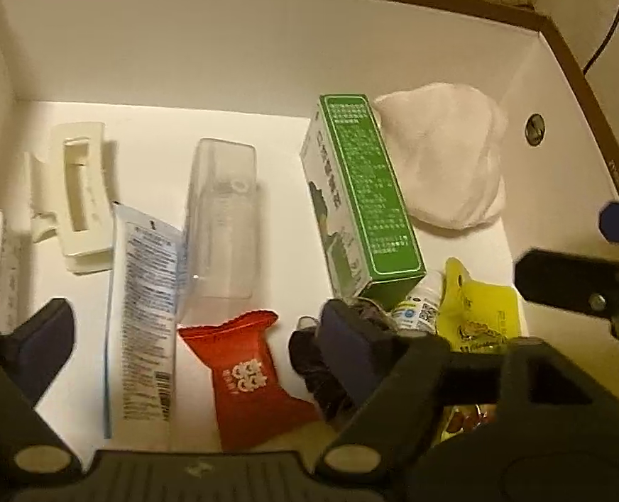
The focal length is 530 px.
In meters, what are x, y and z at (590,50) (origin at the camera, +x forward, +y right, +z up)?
(0.712, 0.463, 0.290)

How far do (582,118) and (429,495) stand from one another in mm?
273

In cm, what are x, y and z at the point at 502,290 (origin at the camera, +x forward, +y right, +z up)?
(32.3, 12.5, -2.8)

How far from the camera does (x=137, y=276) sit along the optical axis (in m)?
0.246

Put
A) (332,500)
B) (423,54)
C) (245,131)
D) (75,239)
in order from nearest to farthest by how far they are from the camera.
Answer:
1. (332,500)
2. (75,239)
3. (423,54)
4. (245,131)

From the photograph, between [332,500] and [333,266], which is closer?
[332,500]

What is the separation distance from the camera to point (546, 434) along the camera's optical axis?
2.73 inches

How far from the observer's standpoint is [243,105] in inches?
13.12

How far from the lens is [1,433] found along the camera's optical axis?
62 mm

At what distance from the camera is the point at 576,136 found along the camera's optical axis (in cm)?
27.4

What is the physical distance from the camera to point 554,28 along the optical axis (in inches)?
11.18

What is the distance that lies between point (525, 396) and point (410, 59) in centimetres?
26.5

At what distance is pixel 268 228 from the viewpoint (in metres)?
0.306

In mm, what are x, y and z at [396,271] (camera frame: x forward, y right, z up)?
(248, 41, -10)

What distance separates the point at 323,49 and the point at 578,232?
7.23 inches

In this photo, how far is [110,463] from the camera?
60 mm

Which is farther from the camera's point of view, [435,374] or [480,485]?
[435,374]

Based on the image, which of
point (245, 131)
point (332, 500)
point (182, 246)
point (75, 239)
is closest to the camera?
point (332, 500)

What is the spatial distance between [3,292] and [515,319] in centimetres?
29.2

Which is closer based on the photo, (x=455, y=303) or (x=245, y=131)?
(x=455, y=303)

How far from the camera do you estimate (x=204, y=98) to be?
1.065 ft

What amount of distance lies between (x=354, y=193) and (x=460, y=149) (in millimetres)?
78

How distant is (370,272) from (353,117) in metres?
0.093
